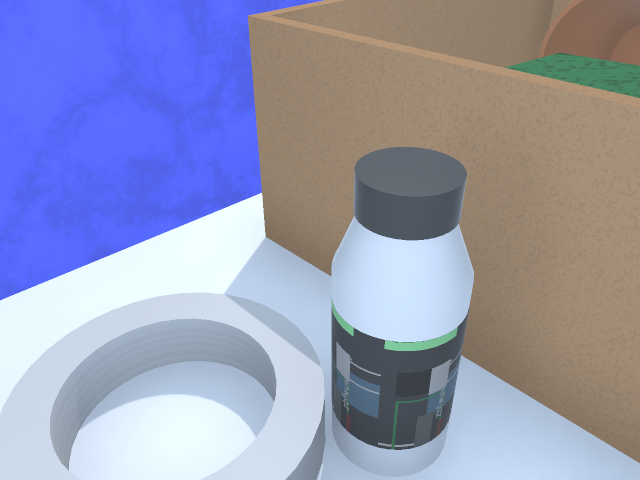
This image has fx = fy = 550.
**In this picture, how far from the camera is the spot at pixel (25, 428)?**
181 millimeters

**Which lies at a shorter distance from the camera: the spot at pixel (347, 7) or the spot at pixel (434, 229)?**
The spot at pixel (434, 229)

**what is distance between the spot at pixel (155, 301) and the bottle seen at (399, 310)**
124 millimeters

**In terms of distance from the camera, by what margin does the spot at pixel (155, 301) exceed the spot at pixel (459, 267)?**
80 millimeters

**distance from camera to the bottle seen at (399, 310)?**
150 millimeters

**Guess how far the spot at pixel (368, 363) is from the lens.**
164 millimeters

